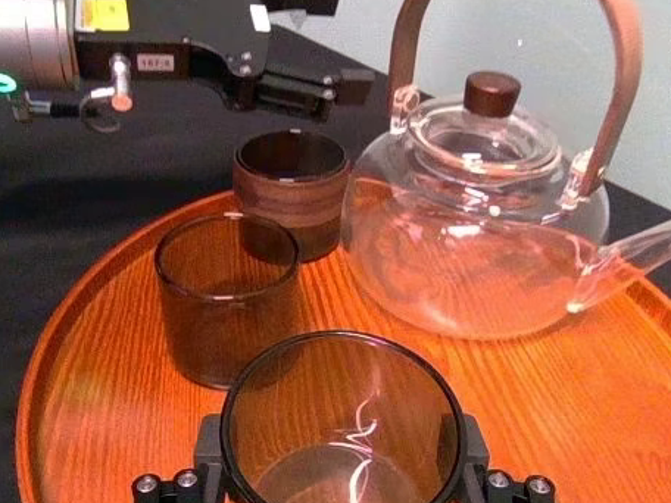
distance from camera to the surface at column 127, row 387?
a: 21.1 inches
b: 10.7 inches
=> b
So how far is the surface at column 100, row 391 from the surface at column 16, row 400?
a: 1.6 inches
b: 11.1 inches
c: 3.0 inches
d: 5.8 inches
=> a
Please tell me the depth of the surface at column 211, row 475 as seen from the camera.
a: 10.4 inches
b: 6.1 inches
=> b
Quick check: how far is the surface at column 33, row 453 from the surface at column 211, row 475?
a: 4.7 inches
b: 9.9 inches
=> a
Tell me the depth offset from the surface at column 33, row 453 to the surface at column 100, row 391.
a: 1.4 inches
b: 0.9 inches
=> a
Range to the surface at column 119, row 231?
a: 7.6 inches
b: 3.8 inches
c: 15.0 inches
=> c
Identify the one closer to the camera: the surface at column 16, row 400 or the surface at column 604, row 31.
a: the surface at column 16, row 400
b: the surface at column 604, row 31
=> a
